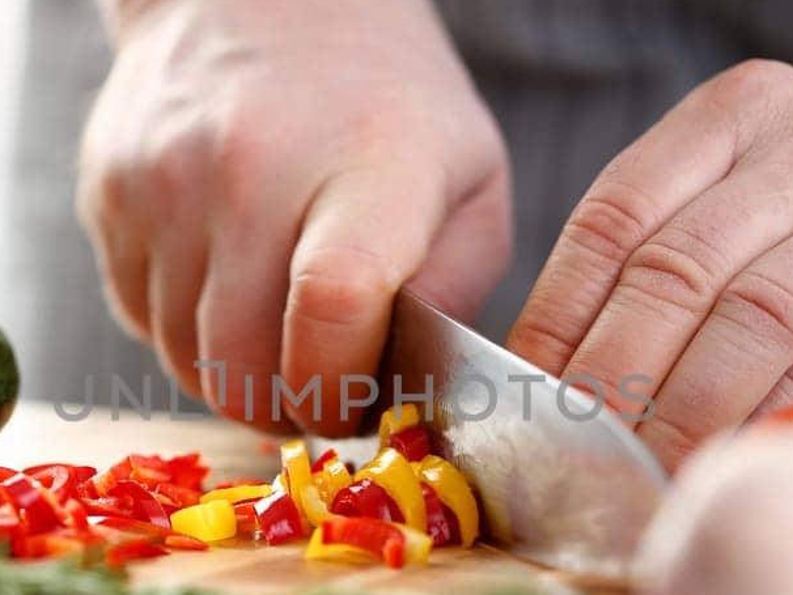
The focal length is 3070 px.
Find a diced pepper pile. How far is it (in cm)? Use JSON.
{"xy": [203, 515], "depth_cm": 72.6}
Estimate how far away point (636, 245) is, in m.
0.76
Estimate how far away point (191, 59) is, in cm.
92.1
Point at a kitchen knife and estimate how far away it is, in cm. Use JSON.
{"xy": [526, 443], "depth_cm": 69.1}
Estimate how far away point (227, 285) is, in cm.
86.6
